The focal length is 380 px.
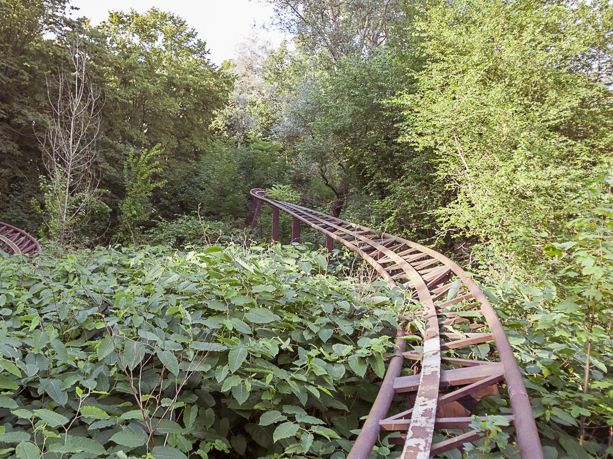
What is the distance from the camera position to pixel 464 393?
6.72 feet

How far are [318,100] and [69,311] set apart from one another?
1286 cm

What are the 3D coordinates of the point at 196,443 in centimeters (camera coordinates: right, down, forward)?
(-60, 113, 197)

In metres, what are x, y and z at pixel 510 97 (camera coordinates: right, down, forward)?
(3.74, -2.51, 7.85)

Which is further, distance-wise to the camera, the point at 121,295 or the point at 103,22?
the point at 103,22

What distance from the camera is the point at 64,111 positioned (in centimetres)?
903

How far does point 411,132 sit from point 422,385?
7.48 metres

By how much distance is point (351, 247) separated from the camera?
17.3ft

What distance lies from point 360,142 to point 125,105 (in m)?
9.26

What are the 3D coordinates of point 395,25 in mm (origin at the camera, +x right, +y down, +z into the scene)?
(2702, -6544, 12723)

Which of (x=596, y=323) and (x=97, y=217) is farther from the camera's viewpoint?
(x=97, y=217)

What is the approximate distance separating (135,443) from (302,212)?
6.92 metres

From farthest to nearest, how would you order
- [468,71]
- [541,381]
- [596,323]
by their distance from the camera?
[468,71], [596,323], [541,381]

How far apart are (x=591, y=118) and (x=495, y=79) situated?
185cm

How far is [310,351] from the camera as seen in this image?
7.27 ft

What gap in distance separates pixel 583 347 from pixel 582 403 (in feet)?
1.30

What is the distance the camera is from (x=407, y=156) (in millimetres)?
11136

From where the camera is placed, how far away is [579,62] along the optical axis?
869cm

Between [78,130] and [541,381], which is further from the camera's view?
[78,130]

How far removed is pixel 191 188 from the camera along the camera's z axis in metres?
16.4

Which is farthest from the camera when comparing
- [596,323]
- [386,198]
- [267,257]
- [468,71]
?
[386,198]

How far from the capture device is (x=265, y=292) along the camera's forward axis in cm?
243

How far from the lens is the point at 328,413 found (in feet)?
7.43
